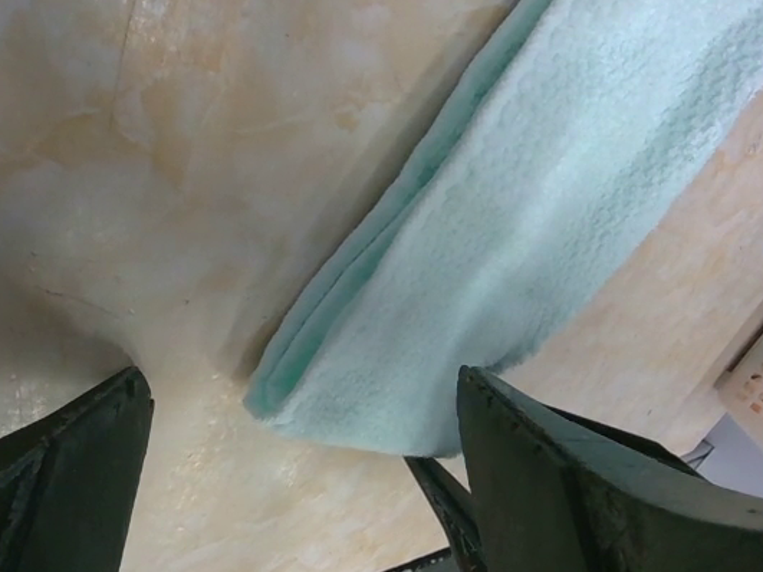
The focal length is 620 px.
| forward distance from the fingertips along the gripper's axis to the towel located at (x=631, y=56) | 3.2 in |
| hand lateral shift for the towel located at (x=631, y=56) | right 3.6 in |
